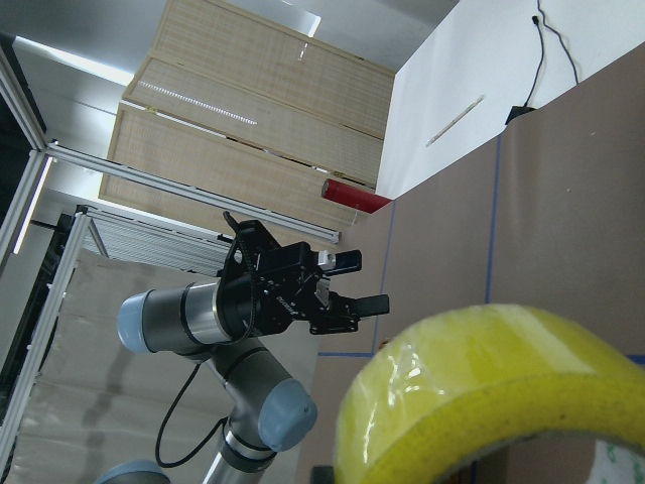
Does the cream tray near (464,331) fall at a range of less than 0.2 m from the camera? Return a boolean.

I'd need a view that shows the cream tray, and this one doesn't.

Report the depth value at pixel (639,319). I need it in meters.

0.497 m.

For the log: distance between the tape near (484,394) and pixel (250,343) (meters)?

0.545 m.

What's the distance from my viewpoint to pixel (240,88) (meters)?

2.155 m.

